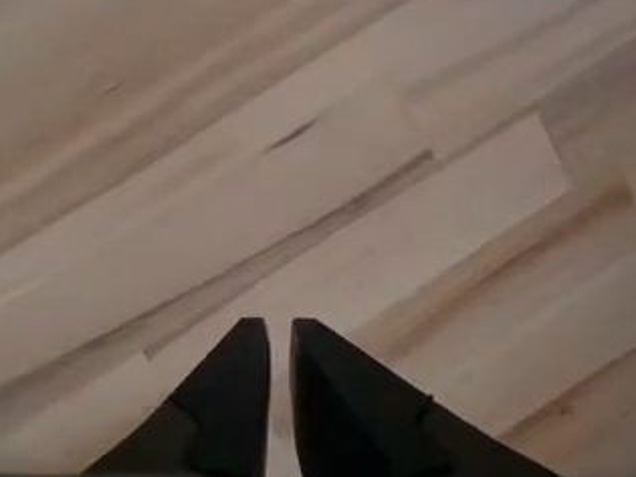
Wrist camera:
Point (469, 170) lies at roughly 31 centimetres from the camera.
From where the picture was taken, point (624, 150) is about 33 centimetres away.
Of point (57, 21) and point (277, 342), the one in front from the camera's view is point (57, 21).
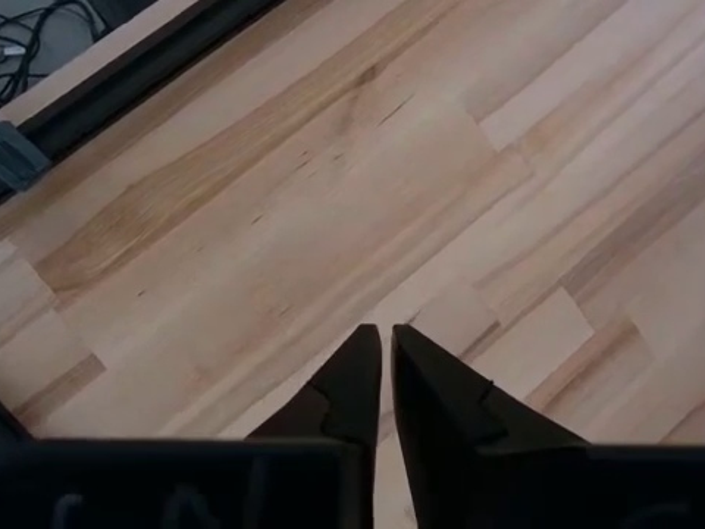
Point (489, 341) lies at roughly 32 centimetres from the camera.
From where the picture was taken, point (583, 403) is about 33 centimetres away.
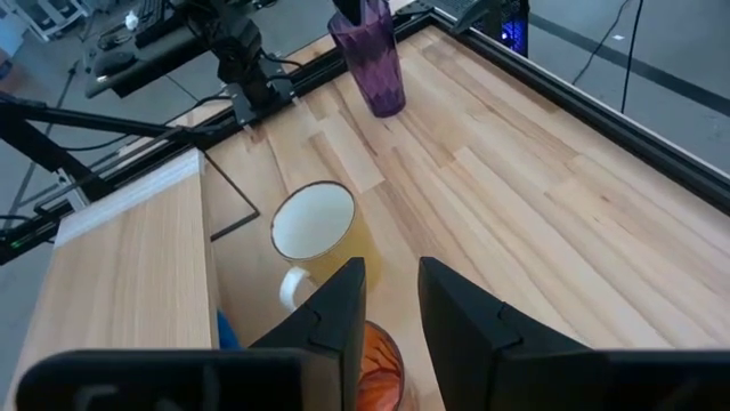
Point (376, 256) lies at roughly 42 centimetres from the camera.
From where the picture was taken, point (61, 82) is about 373 centimetres away.
